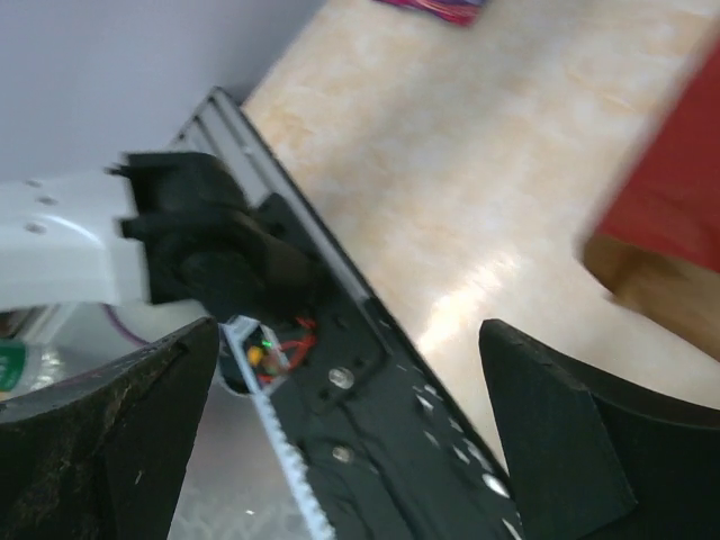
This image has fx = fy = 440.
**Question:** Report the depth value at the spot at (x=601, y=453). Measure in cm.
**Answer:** around 7.8 centimetres

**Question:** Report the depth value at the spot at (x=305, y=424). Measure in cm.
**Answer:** around 31.4 centimetres

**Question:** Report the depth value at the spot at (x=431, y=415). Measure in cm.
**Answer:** around 26.9 centimetres

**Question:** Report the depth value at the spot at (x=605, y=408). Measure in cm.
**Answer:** around 7.8 centimetres

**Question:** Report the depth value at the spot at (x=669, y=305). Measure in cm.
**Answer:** around 21.1 centimetres

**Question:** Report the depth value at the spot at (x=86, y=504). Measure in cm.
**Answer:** around 7.8 centimetres

